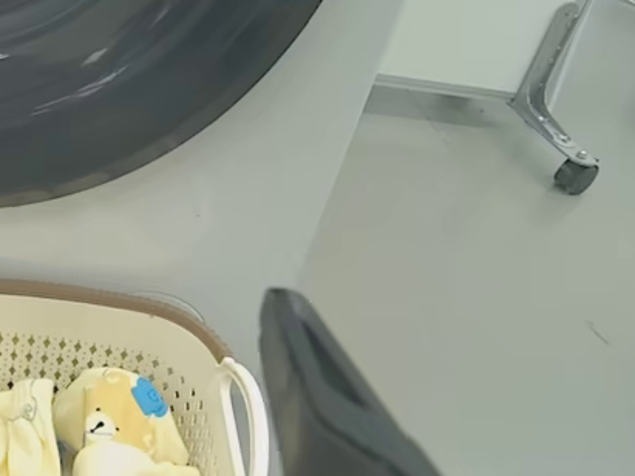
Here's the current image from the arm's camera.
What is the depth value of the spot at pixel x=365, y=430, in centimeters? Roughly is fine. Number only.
8

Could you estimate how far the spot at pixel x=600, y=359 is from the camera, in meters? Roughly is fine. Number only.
0.96

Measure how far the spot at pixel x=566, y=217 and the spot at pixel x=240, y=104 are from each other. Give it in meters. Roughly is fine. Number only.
0.83

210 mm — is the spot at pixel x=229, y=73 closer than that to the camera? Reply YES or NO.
NO

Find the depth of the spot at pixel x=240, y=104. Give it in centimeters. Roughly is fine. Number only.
50

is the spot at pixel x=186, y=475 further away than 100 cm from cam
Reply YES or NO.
NO

